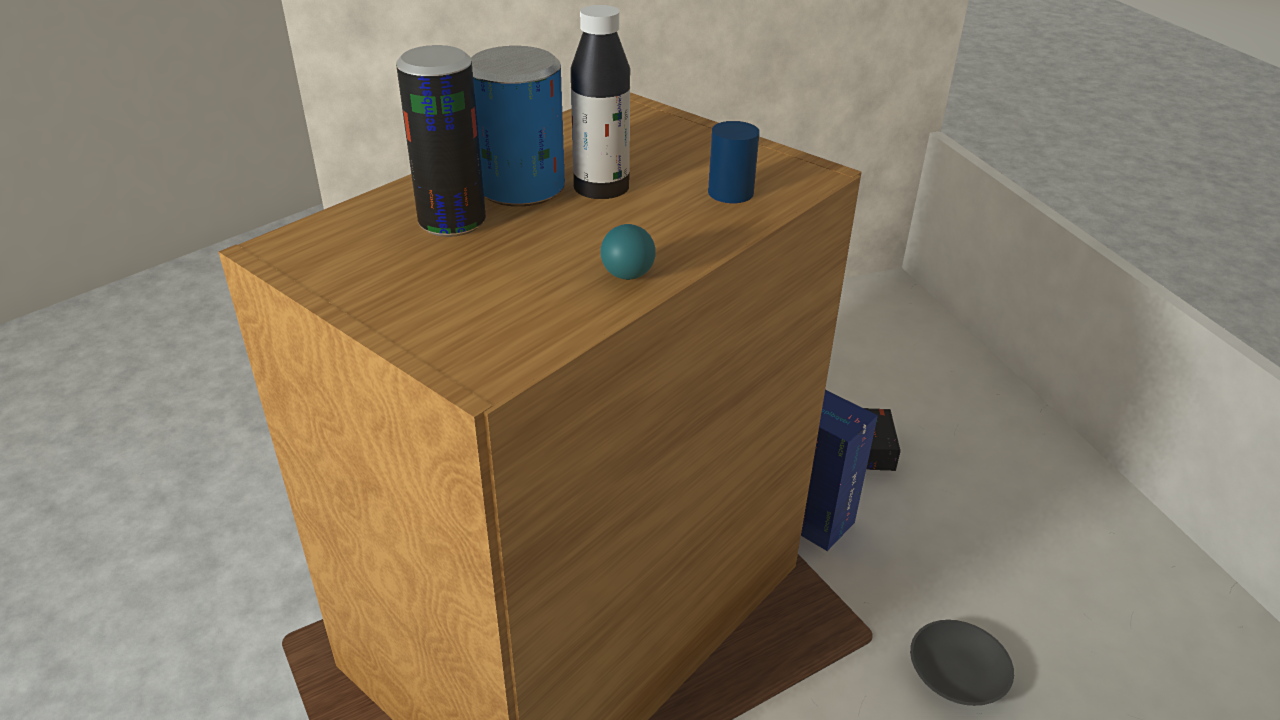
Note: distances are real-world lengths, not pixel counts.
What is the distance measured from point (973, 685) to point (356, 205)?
78.6 cm

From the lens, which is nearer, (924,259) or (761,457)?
(761,457)

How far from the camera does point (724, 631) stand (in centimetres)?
104.9

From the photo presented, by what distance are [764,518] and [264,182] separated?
2868mm

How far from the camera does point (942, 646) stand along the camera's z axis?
105.6 cm

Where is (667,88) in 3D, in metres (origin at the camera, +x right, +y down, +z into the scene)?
(0.039, -0.384, 1.358)

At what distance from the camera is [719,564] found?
3.145 feet

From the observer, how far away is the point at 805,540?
1.185 metres

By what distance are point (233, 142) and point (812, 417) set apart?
2810 mm

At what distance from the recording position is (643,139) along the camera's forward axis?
35.31 inches

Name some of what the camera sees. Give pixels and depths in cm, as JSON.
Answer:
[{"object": "can", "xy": [442, 138], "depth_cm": 69.3}]

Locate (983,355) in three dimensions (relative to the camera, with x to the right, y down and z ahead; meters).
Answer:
(0.536, -0.007, 1.500)

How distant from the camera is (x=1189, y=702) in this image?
1011 mm

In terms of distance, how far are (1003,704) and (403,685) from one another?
0.613 m

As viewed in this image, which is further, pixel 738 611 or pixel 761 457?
pixel 738 611

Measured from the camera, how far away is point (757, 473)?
3.078ft

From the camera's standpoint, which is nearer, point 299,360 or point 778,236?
point 299,360

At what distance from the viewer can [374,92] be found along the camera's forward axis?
122.7 cm
